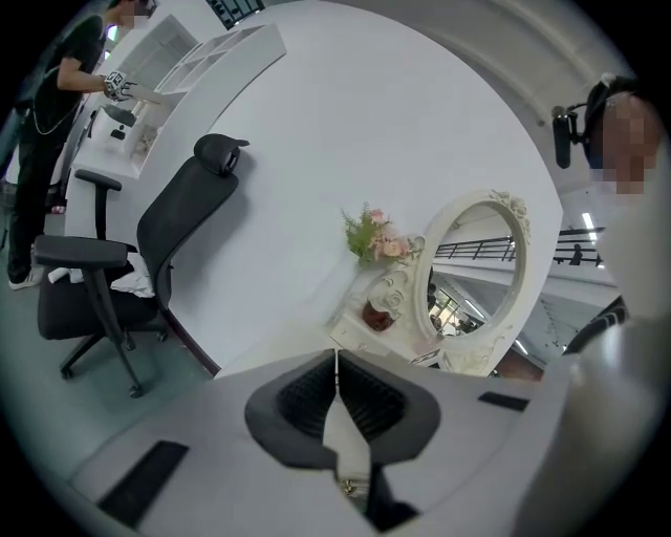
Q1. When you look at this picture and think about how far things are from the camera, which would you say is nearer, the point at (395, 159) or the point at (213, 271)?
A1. the point at (395, 159)

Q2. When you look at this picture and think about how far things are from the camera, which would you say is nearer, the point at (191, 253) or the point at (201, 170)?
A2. the point at (201, 170)

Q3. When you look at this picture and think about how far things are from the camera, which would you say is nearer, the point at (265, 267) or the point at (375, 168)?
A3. the point at (375, 168)

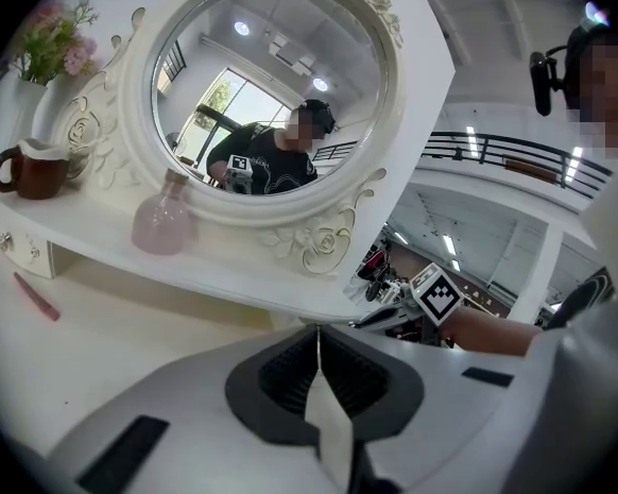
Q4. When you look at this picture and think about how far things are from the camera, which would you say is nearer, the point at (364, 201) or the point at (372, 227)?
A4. the point at (364, 201)

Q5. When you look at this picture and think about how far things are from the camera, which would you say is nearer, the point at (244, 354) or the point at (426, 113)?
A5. the point at (244, 354)

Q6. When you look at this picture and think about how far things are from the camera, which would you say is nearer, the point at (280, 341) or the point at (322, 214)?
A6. the point at (280, 341)

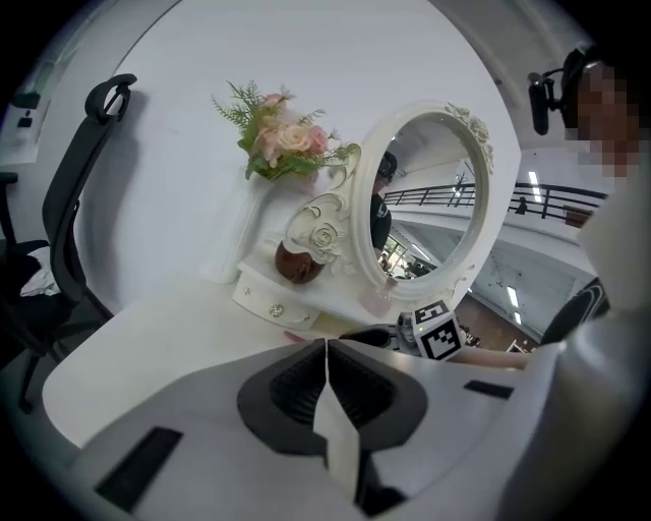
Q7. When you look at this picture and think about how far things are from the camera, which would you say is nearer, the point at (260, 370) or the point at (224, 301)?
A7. the point at (260, 370)

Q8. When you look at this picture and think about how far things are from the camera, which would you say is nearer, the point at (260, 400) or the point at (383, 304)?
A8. the point at (260, 400)

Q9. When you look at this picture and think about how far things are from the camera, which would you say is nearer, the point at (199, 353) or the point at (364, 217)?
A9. the point at (199, 353)

